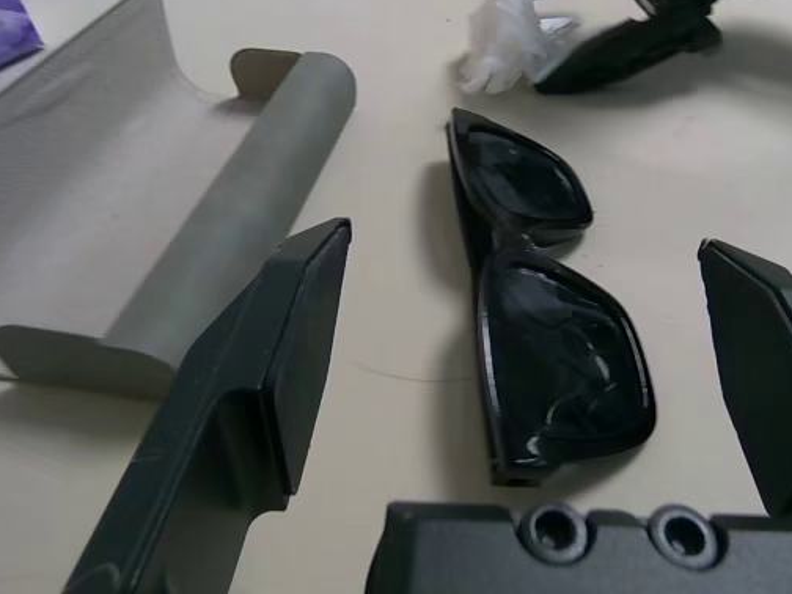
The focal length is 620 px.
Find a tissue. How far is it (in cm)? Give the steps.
Position in the image: (514, 44)
Edges: (470, 92), (536, 14)
Span in the image = √((536 - 470)² + (92 - 14)²) = 102 px
True span ≈ 4.8 cm
Distance = focal length × true span / span in the image = 620 × 4.8 / 102 = 29.2 cm
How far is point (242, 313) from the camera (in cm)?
9.2
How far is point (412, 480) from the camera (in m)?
0.17
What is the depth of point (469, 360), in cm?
19.4
